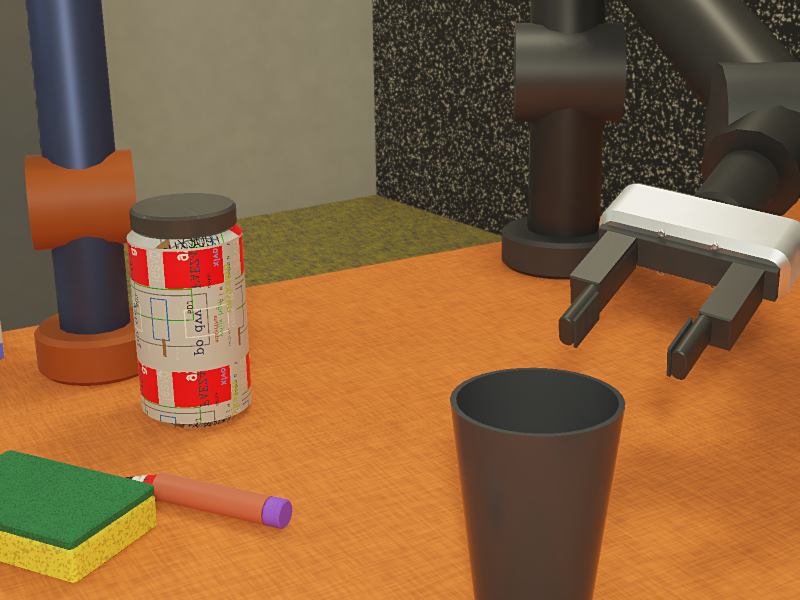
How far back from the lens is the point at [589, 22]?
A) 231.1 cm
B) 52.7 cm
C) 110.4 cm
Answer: C) 110.4 cm
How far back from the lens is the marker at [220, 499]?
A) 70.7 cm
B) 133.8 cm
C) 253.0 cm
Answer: A) 70.7 cm
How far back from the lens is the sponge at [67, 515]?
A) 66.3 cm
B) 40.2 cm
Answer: A) 66.3 cm
